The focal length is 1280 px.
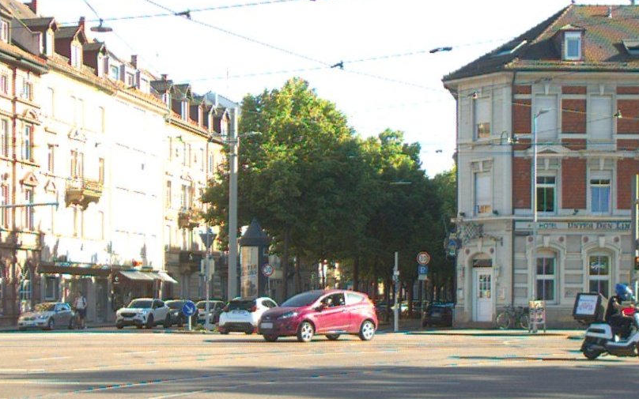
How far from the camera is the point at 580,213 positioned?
58707 mm

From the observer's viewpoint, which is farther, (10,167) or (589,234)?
(10,167)

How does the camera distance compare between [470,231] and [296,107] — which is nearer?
[470,231]

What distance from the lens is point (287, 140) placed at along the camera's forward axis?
68288 millimetres

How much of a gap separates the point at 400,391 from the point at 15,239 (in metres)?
57.0

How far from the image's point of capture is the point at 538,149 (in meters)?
58.5

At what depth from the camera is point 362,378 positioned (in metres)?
20.9

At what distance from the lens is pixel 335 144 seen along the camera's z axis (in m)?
70.7

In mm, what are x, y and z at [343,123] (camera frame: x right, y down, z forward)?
(1294, -3933, 70493)

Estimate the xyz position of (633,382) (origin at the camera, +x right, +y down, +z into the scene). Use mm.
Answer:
(5033, 2813, 20662)

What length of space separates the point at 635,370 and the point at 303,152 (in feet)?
163

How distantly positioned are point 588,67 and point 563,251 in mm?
7956

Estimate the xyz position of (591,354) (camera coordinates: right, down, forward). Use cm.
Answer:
(600, 327, 2843)

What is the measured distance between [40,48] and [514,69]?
103 feet

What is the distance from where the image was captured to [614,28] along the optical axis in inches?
2464

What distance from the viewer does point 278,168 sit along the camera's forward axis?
6666 cm

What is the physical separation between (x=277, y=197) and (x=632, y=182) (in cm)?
1967

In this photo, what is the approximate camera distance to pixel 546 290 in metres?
58.9

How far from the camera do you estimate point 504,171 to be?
5871 centimetres

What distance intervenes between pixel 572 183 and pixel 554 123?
2.74 meters
